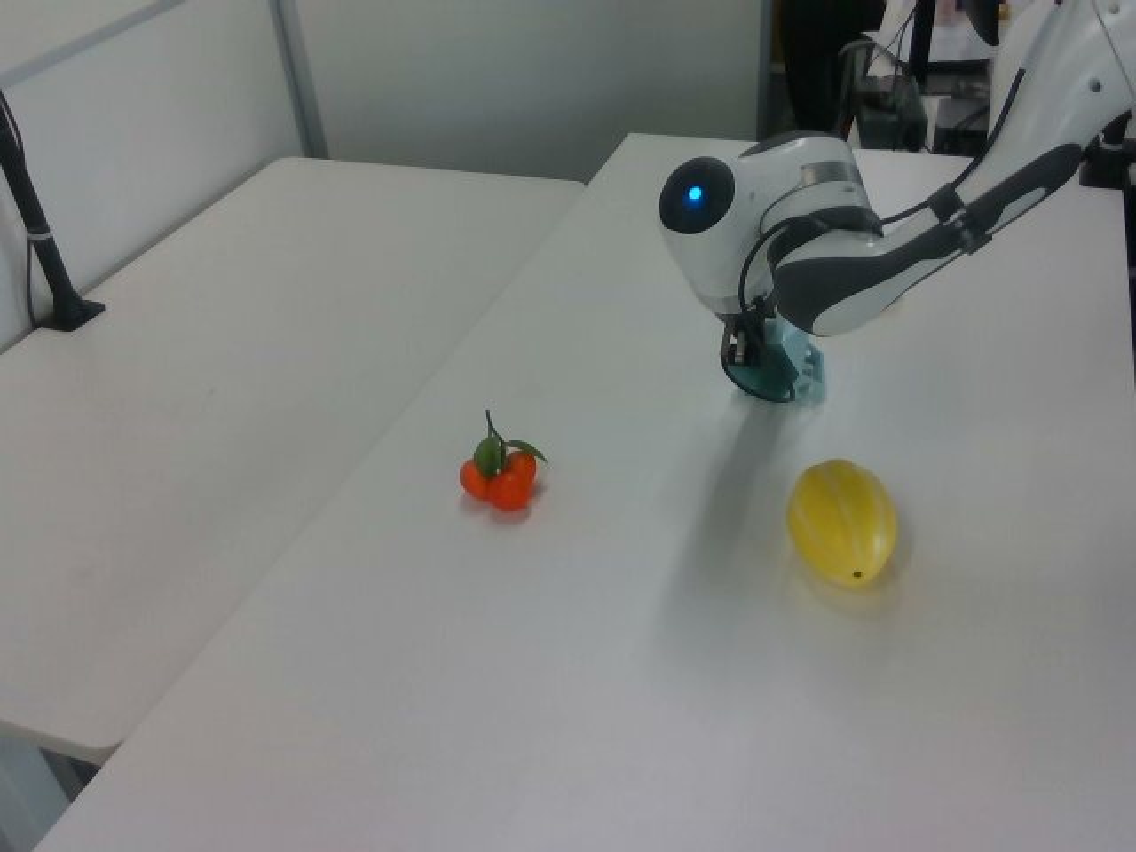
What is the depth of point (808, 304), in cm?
90.0
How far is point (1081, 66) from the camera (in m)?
0.794
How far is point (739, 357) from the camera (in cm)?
113.3
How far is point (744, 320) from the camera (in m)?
1.093
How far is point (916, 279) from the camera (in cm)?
89.6
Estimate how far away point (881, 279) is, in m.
0.881
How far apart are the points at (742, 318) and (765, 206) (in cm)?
18.0
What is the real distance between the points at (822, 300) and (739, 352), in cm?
24.5
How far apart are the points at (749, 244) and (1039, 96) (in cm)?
25.3
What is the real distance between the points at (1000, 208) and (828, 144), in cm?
15.9
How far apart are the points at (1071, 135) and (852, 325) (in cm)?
21.7
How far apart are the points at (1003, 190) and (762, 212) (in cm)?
19.6
